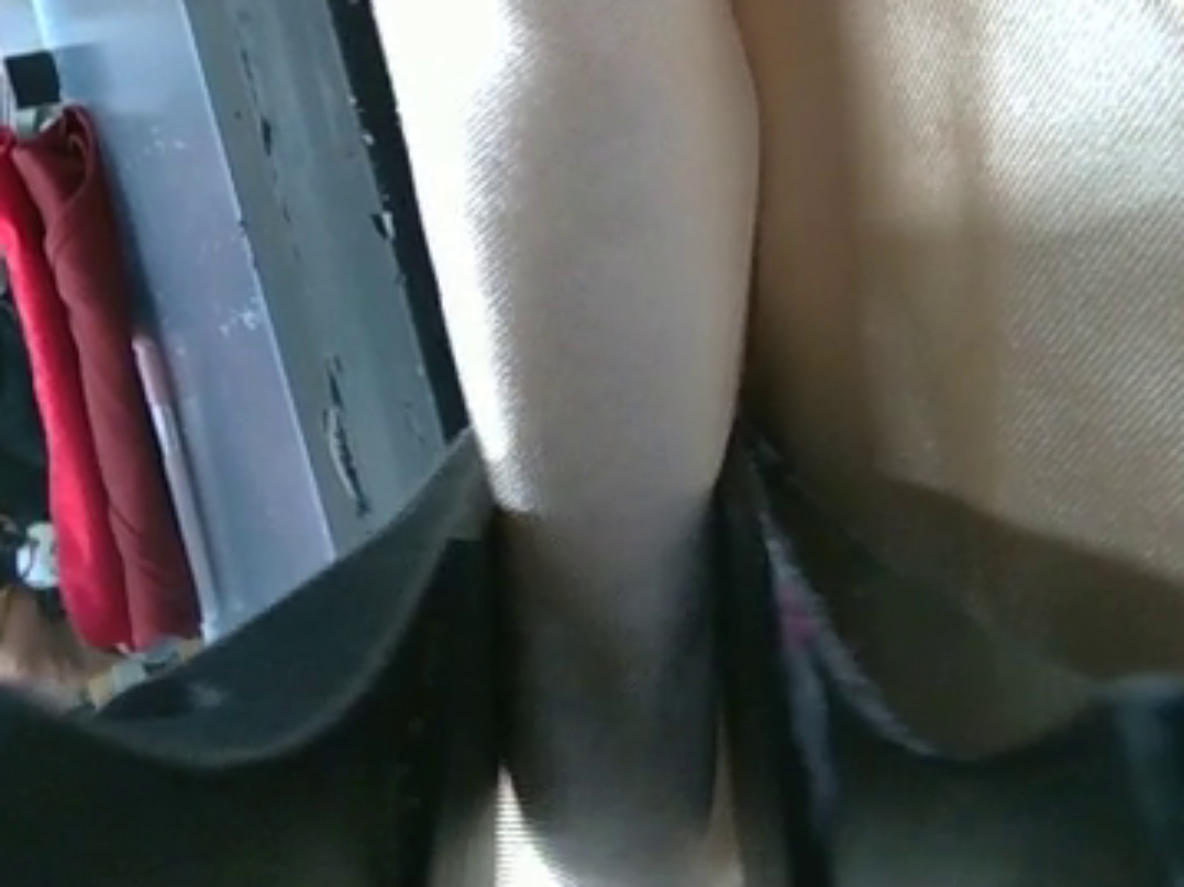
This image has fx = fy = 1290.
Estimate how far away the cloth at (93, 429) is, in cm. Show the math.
Physical span ≈ 24.9 cm
Edges: (31, 138), (140, 644)
Apparent span = √((140 - 31)² + (644 - 138)²) = 518 px
Depth = focal length · physical span / apparent span = 1290 · 24.9 / 518 = 62.0 cm
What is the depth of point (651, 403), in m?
0.115
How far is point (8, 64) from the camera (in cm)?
69.3
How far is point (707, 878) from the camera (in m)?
0.125
